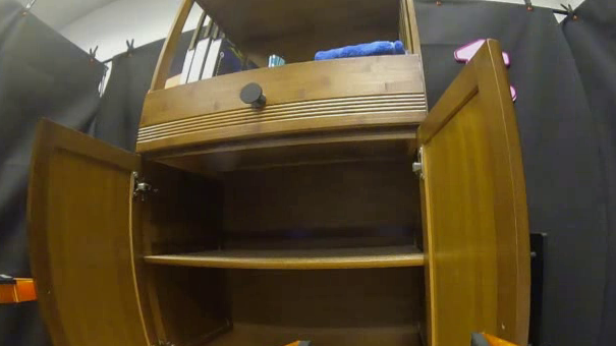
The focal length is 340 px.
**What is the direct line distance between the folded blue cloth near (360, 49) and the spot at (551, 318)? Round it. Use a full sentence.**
Measured in 3D, the distance from the folded blue cloth near (360, 49) to the spot at (551, 318) is 1.03 m.

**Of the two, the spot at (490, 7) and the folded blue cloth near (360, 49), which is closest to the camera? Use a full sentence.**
When the spot at (490, 7) and the folded blue cloth near (360, 49) are compared by distance to the camera, the closer is the folded blue cloth near (360, 49).

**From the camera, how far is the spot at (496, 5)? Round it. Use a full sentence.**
From the viewpoint of this photo, the spot at (496, 5) is 1.02 m away.

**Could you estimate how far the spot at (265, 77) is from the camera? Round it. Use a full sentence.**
The camera's distance to the spot at (265, 77) comes out to 0.58 m.

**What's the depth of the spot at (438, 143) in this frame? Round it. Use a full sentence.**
The range from the camera to the spot at (438, 143) is 0.41 m.

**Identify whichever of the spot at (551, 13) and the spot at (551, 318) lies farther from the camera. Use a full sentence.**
Comparing the spot at (551, 13) with the spot at (551, 318), the object at greater depth is the spot at (551, 13).

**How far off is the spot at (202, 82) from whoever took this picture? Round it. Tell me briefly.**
The spot at (202, 82) sits 0.61 m from the camera.

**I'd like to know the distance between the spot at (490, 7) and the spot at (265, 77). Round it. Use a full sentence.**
Going straight from the spot at (490, 7) to the spot at (265, 77) covers 1.07 m.

